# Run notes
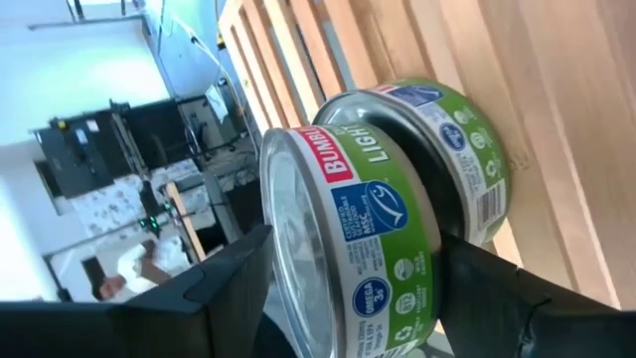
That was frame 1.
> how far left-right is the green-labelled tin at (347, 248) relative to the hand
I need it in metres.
left by 0.004 m
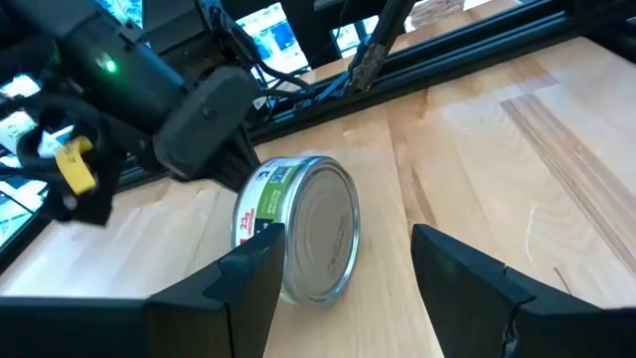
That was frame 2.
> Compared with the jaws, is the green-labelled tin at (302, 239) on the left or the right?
left
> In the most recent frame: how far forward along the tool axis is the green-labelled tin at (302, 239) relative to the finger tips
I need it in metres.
0.043 m
